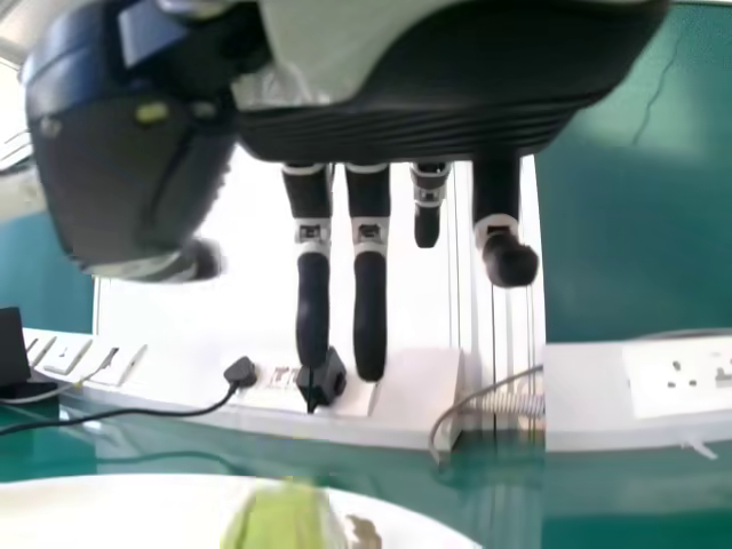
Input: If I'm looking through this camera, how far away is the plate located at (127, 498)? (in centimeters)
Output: 21.4
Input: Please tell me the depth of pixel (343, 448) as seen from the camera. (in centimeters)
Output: 41.1
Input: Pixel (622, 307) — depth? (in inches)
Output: 17.6
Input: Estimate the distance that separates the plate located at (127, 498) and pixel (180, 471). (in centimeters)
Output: 12.6
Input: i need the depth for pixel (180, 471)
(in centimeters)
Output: 33.2
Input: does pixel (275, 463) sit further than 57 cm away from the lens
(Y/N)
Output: N.
